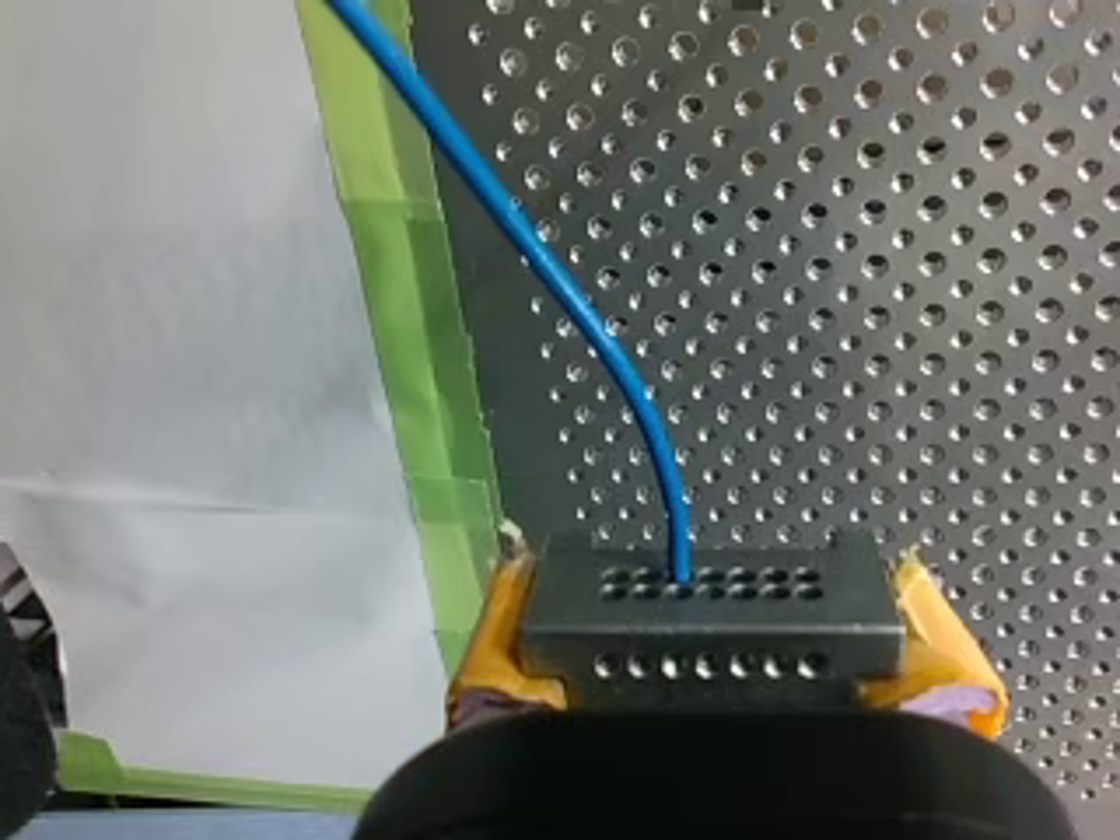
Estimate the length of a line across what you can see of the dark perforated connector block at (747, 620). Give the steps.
Real size ≈ 4.3 cm
Edge pixels: (522, 624), (897, 619)
Apparent size = √((897 − 522)² + (624 − 619)²) = 375 px
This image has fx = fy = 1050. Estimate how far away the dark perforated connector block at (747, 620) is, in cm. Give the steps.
Depth = focal length × real size ÷ apparent size = 1050 × 4.3 ÷ 375 = 12.0 cm
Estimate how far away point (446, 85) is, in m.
0.372
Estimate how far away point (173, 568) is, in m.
0.553
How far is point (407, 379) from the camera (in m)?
0.443
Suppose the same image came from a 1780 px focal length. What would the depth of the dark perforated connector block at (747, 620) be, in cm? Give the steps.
Depth = focal length × real size ÷ apparent size = 1780 × 4.3 ÷ 375 = 20.4 cm
